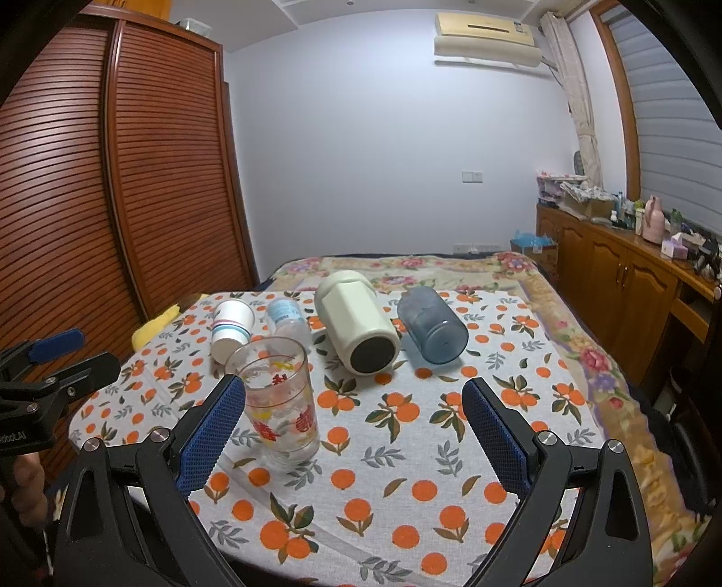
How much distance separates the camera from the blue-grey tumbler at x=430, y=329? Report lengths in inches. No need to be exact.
12 in
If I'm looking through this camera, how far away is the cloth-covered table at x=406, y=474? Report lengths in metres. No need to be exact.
0.20 m
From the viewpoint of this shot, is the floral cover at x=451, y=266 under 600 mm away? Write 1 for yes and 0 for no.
0
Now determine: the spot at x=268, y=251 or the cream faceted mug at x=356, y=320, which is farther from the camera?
the spot at x=268, y=251
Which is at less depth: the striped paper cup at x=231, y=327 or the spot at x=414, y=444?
the spot at x=414, y=444
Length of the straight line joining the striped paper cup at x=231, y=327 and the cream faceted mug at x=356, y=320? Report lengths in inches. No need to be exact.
7 in
